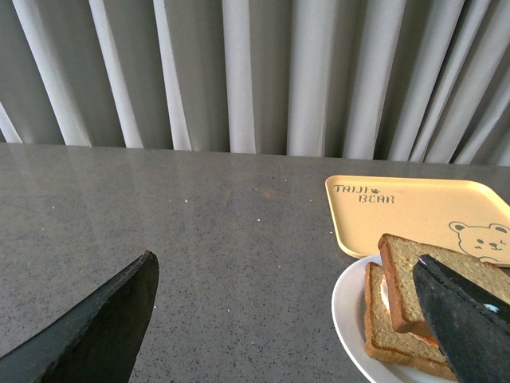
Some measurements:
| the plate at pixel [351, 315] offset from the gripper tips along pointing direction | 5.9 in. |
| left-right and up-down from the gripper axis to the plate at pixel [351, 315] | 3.7 in to the right, 8.2 in down. |
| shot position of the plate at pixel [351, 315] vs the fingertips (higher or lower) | Lower. |
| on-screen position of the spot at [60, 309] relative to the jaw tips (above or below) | Below. |
